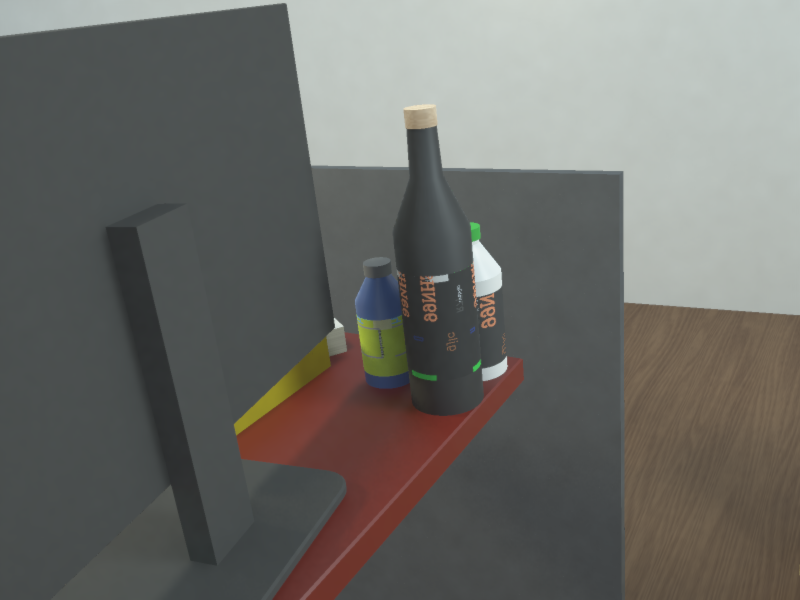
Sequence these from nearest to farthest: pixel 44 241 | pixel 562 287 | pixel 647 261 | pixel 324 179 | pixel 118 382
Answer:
pixel 44 241 < pixel 118 382 < pixel 562 287 < pixel 324 179 < pixel 647 261

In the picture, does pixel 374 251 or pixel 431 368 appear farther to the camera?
pixel 374 251

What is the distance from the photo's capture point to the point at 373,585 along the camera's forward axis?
1.733 m

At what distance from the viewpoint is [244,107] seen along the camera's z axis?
2.163 feet

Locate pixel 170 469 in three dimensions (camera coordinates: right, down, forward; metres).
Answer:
(-0.169, 0.125, 0.580)

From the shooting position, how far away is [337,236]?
55.89 inches

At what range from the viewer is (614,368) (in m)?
1.232

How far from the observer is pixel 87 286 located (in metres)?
0.502

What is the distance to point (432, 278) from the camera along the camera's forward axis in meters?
0.740

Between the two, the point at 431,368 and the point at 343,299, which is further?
the point at 343,299

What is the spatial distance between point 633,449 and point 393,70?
190.1 centimetres

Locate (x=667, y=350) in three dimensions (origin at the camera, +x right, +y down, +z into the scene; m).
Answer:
(0.963, 0.182, 2.838)

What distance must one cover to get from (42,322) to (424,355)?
1.275 ft

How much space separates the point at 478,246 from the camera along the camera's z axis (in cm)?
82.4

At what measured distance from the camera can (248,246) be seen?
0.673m

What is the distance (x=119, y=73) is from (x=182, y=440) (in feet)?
0.839

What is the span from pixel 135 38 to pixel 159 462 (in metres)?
0.299
